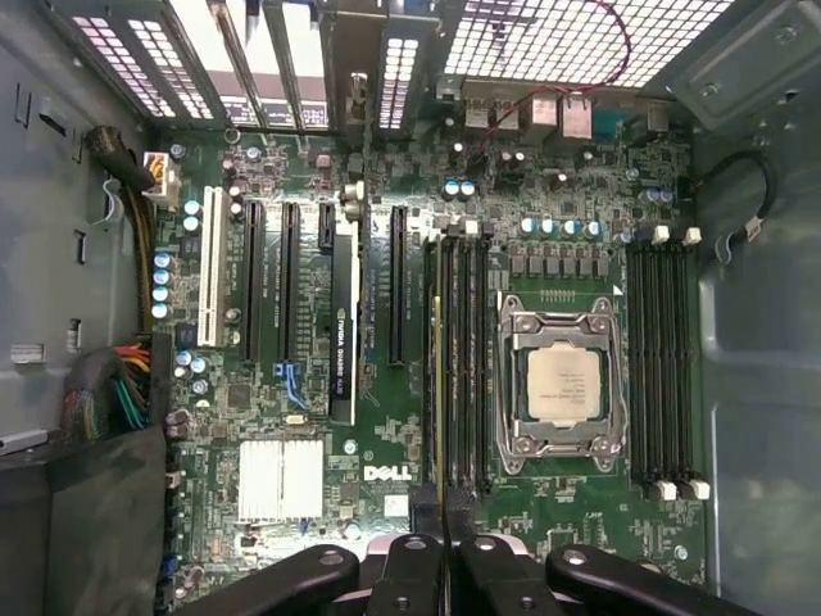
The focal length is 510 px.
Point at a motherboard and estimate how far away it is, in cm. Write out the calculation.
Location: (403, 315)
Endpoints: (174, 367), (697, 348)
Size in pixels = √((697 − 174)² + (367 − 348)²) = 523 px
Physical size ≈ 30.4 cm
Depth = focal length × physical size / size in pixels = 510 × 30.4 / 523 = 29.6 cm
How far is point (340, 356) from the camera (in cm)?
21.7
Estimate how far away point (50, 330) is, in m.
0.199
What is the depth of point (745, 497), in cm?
27.5
